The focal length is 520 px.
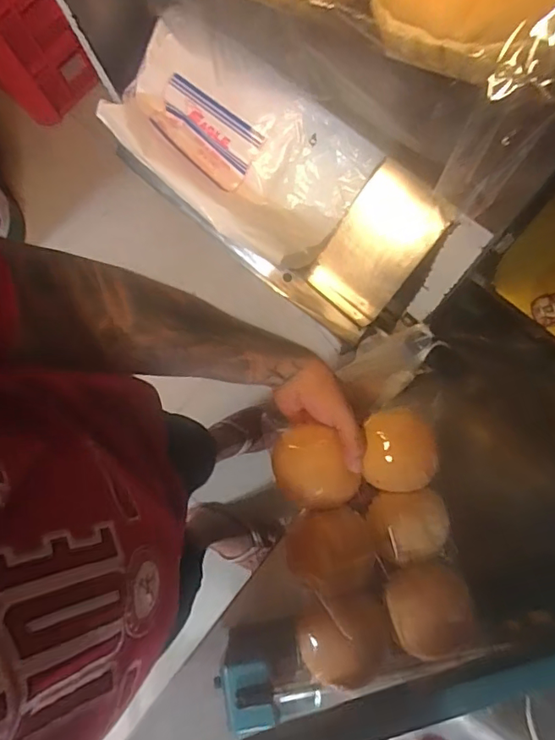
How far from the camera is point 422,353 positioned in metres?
0.576

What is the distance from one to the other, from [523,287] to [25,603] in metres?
0.472

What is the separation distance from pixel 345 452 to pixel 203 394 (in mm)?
880

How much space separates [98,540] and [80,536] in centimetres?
1.5

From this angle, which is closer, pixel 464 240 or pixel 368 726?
pixel 464 240

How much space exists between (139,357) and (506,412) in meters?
0.569

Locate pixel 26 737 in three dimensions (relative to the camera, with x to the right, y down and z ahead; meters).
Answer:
(-0.131, 0.192, 0.287)

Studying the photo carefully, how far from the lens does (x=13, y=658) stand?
0.922ft

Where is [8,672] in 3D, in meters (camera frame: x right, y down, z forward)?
(-0.135, 0.152, 0.274)

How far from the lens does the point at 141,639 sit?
0.385 m

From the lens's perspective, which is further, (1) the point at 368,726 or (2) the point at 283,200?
(2) the point at 283,200

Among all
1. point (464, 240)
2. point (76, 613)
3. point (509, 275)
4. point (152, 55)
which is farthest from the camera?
point (152, 55)

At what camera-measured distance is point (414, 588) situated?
54.8 cm

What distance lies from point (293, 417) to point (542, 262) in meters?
0.296

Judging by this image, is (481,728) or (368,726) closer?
(368,726)

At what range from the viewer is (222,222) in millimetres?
638

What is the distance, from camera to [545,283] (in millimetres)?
488

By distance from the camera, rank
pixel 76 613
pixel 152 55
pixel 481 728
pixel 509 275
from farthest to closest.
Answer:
pixel 152 55
pixel 481 728
pixel 509 275
pixel 76 613

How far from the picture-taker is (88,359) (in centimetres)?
40.5

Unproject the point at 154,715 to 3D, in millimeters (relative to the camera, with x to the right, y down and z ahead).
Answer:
(-143, 403, 631)

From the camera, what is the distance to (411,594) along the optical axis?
54.5 cm

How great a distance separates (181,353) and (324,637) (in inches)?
12.72

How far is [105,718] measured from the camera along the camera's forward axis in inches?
13.86
